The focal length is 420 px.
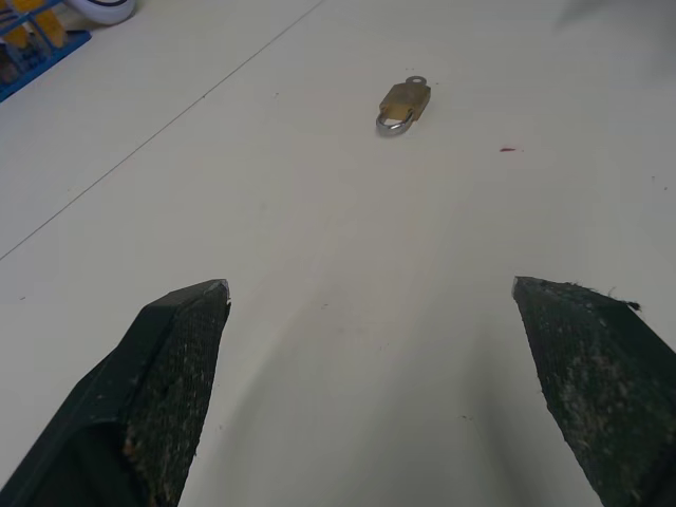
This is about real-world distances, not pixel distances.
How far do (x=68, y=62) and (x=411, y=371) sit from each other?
49.0 centimetres

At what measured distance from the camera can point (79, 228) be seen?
239 millimetres

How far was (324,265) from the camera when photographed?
182mm

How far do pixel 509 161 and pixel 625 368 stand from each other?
15.4cm

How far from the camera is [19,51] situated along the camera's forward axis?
0.42 metres

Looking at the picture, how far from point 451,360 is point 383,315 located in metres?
0.03

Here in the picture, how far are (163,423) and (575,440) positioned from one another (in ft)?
0.24

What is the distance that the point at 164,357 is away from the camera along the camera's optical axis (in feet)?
0.22

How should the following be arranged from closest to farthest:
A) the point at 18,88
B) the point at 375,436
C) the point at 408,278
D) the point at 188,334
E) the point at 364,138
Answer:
the point at 188,334 < the point at 375,436 < the point at 408,278 < the point at 364,138 < the point at 18,88

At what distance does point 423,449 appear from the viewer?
0.13 m

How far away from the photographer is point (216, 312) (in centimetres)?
9.5

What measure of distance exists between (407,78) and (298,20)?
0.16 meters

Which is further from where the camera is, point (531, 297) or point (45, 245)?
point (45, 245)

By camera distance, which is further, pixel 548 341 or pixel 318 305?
pixel 318 305

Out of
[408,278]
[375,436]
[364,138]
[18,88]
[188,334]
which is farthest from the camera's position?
[18,88]

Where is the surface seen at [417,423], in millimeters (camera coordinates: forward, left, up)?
(133, -26, -54)

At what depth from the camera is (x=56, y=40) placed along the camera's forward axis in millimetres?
438

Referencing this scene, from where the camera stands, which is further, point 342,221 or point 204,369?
point 342,221

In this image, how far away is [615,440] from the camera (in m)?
0.07

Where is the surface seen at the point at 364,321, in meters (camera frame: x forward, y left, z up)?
(0.162, -0.011, -0.025)

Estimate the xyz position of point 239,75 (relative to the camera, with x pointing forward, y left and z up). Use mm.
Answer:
(321, 76, 142)

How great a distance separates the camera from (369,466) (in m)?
0.13

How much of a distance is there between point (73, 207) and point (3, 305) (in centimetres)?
7.2
